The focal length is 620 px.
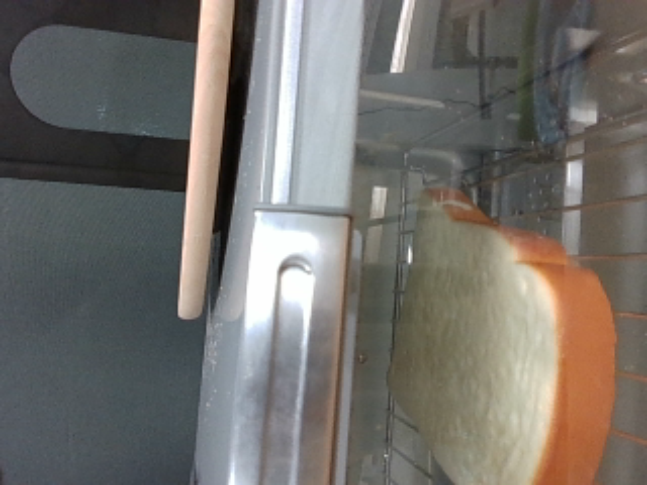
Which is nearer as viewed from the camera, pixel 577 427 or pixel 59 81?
pixel 577 427

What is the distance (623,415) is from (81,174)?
0.29 meters

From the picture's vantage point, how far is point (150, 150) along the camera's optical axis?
35.5 centimetres

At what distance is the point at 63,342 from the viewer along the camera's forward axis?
0.47m

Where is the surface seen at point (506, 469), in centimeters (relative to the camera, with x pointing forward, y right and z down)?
(20.9, 5.8, 7.7)

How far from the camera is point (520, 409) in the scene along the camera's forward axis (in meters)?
0.20

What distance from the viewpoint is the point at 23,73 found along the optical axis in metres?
0.41

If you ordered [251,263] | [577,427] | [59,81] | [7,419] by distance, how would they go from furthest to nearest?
[7,419] → [59,81] → [577,427] → [251,263]

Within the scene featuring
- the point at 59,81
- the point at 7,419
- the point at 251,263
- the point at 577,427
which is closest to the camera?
the point at 251,263

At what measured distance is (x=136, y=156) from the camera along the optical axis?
1.162 feet

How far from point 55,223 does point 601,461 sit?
39.7cm

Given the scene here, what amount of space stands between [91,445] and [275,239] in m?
0.43

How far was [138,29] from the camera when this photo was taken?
32.5cm

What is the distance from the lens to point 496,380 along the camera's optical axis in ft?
0.72

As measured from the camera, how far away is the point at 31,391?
1.539ft

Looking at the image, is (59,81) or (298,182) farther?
(59,81)

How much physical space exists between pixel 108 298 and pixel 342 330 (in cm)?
38.8

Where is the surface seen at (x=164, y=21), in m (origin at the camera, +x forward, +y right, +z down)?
(0.323, -0.088, -0.114)

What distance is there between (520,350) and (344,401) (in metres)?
0.10

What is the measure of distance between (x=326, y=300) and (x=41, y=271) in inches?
15.70

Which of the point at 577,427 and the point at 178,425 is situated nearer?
the point at 577,427

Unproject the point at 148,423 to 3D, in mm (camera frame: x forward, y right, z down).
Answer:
(489, -146, 143)

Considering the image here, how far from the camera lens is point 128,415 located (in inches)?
19.10
